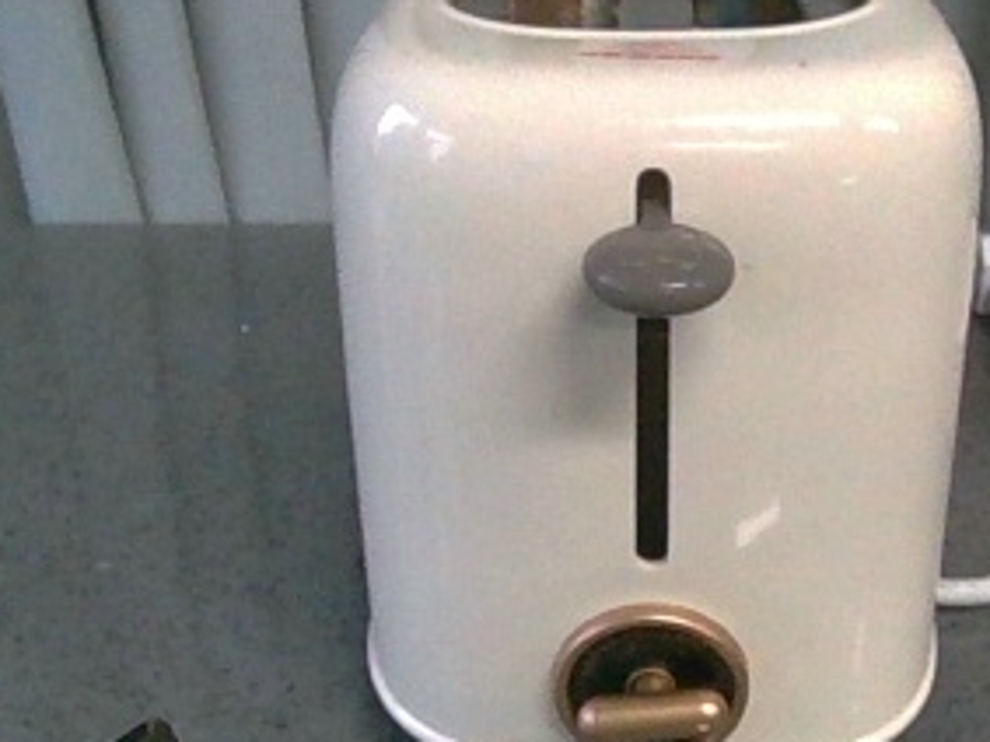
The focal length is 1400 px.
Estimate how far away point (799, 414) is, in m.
0.25
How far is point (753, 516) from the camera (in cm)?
26.0
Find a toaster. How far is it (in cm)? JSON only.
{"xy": [659, 253], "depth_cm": 21.6}
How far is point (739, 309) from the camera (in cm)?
23.8
